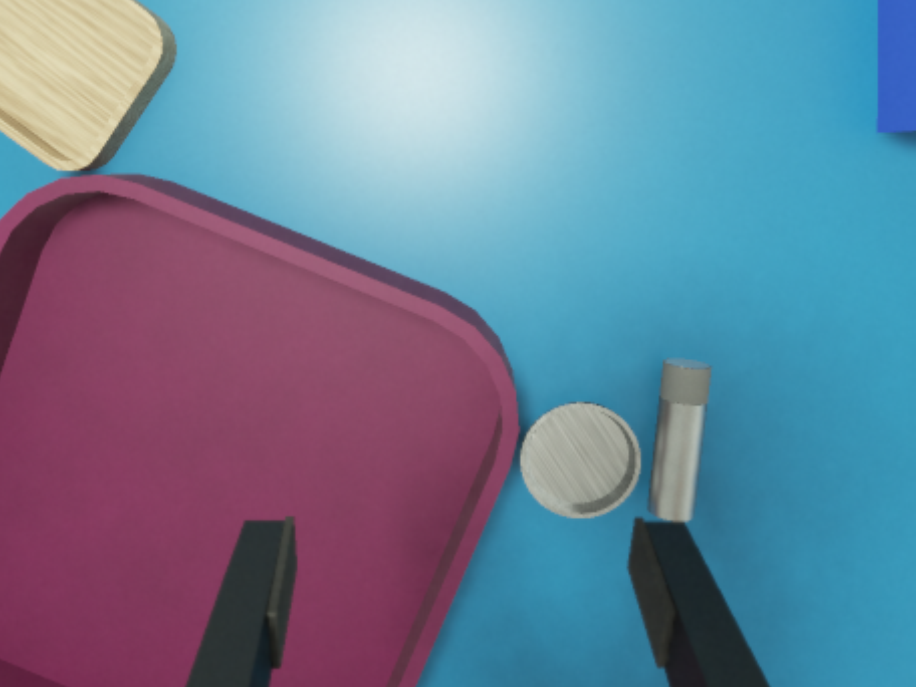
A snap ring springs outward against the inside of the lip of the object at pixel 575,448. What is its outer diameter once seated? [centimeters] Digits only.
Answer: 5.0
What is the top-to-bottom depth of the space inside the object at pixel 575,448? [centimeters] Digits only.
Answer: 0.8
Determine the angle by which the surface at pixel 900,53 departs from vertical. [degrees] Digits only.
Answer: 0
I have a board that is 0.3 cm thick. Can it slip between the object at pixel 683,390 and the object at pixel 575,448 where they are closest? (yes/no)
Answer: Yes
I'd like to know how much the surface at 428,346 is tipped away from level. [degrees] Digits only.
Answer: 0
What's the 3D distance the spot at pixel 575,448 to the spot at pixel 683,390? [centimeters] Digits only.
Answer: 5.8
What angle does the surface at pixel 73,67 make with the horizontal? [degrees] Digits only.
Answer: 0
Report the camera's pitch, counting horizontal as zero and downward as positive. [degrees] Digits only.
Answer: 78
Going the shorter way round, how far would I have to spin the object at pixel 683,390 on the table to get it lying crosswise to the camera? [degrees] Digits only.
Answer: 86
